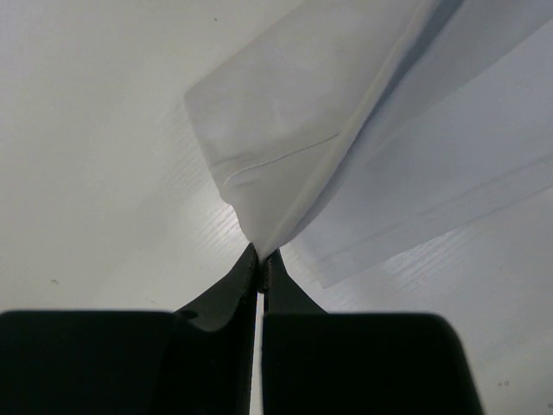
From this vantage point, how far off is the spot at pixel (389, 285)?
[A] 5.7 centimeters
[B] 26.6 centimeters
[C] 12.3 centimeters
B
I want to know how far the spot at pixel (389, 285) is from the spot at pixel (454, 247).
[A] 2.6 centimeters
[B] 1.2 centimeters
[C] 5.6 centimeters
C
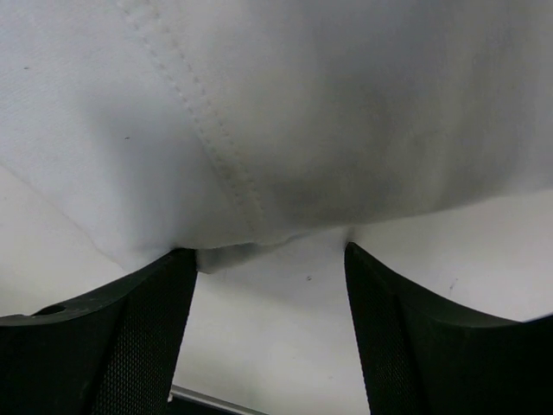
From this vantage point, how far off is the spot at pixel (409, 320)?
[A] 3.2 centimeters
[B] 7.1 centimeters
B
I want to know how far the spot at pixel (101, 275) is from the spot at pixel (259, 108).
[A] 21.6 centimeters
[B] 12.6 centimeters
B
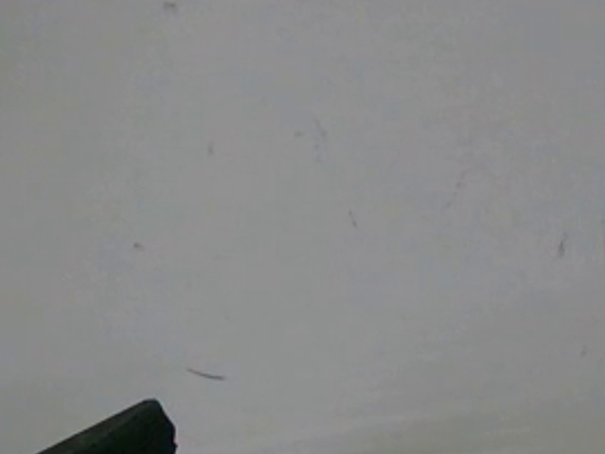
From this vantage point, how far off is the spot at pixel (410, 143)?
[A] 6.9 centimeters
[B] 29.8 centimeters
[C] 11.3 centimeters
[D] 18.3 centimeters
B
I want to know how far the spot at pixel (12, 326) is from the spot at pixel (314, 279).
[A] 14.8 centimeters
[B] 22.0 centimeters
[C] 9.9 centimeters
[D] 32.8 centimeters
C
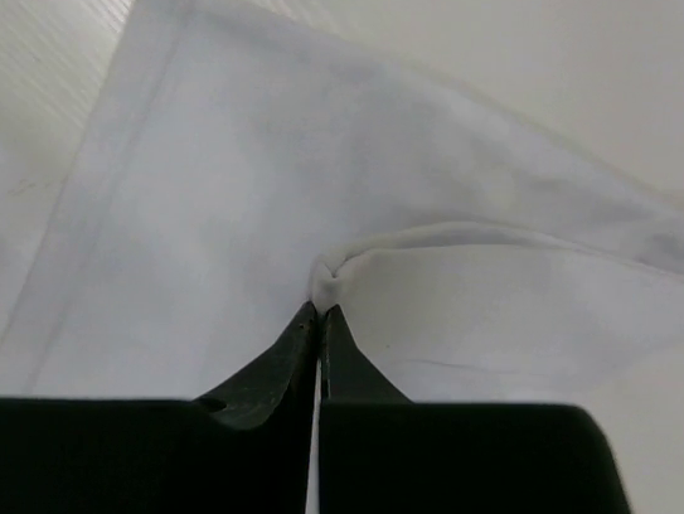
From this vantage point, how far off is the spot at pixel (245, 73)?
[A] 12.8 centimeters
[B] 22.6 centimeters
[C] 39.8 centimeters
B
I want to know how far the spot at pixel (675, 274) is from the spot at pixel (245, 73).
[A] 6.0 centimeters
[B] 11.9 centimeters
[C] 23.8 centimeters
C
